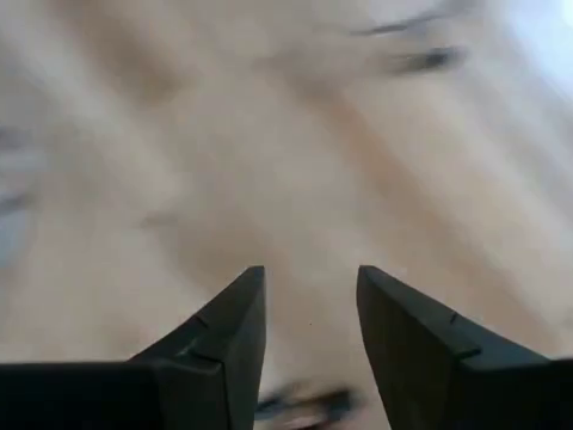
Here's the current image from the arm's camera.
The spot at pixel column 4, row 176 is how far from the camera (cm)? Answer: 23.3 cm
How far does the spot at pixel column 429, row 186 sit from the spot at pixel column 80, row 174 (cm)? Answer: 22.8 cm
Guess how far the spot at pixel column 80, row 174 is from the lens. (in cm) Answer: 23.9 cm
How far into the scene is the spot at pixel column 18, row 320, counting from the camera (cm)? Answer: 23.0 cm
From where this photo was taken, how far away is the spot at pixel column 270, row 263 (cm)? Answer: 25.1 cm
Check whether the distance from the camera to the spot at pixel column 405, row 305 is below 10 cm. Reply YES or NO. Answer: YES
